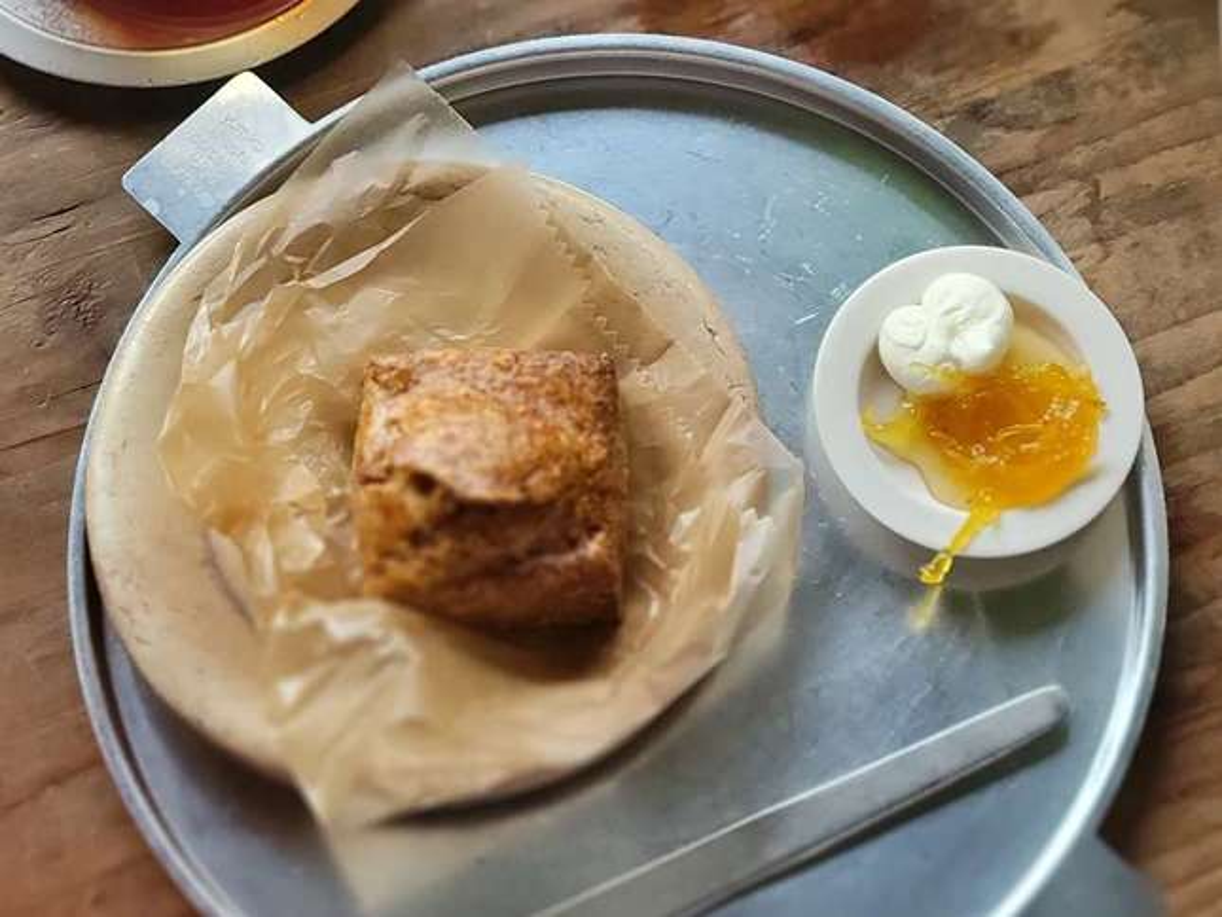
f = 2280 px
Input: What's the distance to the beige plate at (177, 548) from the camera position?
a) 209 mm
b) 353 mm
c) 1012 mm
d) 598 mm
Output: d
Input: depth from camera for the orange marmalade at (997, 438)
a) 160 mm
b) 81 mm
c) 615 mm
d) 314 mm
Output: c
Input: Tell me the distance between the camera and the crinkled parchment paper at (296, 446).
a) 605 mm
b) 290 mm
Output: a
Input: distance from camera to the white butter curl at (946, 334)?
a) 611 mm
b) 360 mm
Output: a
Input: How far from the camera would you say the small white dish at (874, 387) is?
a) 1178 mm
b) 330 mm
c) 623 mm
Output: c
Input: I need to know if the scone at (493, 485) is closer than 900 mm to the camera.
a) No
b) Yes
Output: b
